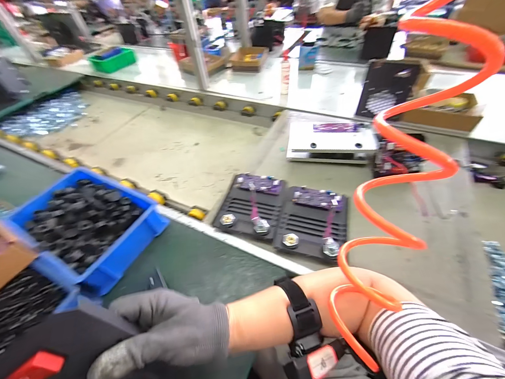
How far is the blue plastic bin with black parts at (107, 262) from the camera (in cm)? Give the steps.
Endpoints: (26, 202), (117, 283)
Actual size ≈ 28.4 cm
Size in the image = √((117 - 26)² + (283 - 202)²) = 122 px
Focal length ≈ 210 px
Depth = focal length × actual size / size in the image = 210 × 28.4 / 122 = 48.9 cm
